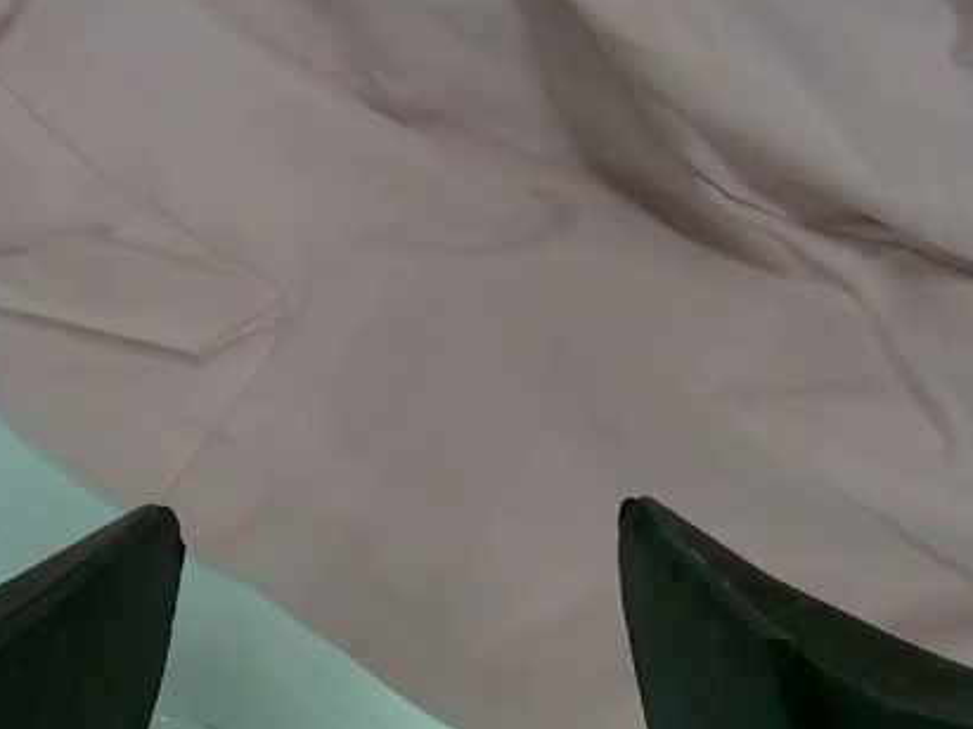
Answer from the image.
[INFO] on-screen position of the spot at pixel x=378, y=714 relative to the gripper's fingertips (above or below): below
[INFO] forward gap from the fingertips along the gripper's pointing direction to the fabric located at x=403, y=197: 13.1 centimetres
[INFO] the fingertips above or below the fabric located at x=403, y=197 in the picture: below
